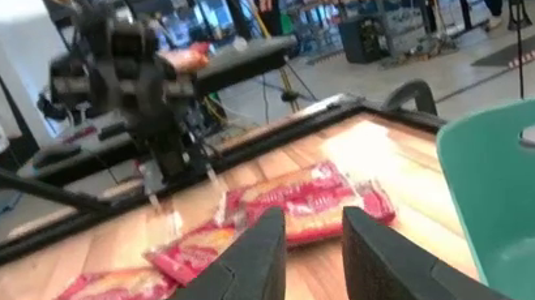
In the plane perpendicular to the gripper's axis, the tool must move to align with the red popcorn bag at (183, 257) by 11.9 centimeters left and 22.9 centimeters down.
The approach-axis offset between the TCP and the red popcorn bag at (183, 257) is 31.1 centimeters.
